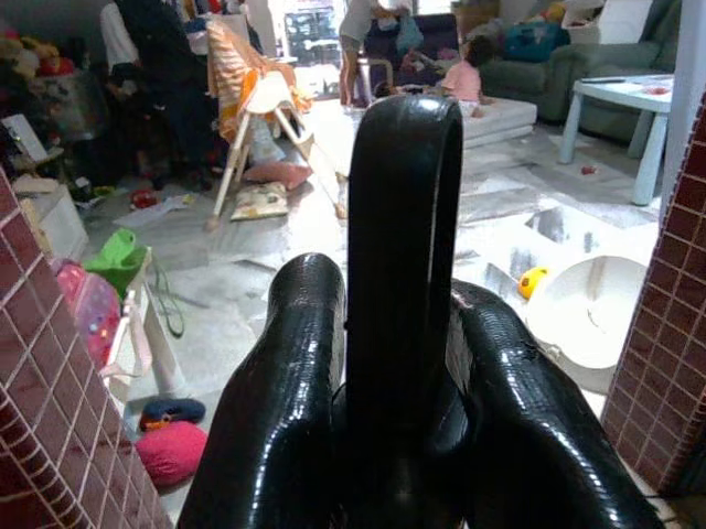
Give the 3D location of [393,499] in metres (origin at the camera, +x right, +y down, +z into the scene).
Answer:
(0.006, 0.034, 0.064)

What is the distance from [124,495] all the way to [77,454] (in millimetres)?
132

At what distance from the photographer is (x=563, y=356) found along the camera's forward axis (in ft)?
3.677

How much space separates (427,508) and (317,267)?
0.160 feet

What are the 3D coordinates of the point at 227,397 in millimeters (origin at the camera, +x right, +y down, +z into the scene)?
(-17, 18, 61)

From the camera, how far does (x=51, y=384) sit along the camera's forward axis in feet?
1.438

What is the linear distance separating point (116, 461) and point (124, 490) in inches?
1.55

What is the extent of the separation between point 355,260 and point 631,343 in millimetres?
979

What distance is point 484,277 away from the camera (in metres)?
1.572

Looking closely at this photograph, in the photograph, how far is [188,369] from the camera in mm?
1282

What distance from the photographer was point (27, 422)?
0.383 meters

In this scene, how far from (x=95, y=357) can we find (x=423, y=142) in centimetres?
79.9

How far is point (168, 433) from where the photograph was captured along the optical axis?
997 mm

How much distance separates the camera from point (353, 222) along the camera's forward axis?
2.50 inches

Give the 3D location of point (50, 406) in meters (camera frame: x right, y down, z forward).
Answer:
(-0.290, 0.138, 0.425)

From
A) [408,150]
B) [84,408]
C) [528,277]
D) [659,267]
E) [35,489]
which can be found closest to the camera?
[408,150]

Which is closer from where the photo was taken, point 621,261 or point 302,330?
point 302,330

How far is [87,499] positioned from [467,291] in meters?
0.536

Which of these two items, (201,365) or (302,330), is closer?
(302,330)

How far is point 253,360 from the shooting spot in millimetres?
64

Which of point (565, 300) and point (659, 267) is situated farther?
point (565, 300)

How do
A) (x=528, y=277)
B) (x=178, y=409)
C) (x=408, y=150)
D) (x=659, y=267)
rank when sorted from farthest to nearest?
(x=528, y=277), (x=178, y=409), (x=659, y=267), (x=408, y=150)

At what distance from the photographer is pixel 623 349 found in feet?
2.911
